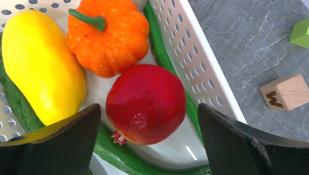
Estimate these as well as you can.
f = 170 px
1. whats closer to the camera the wooden cube at (x=286, y=93) or the point at (x=14, y=54)
the point at (x=14, y=54)
2. What's the spatial distance between the point at (x=56, y=121) and the wooden cube at (x=286, y=93) (cm)?
roughly 23.2 cm
3. Is the point at (x=270, y=21) more remote from the camera than the point at (x=247, y=151)? (yes/no)
yes
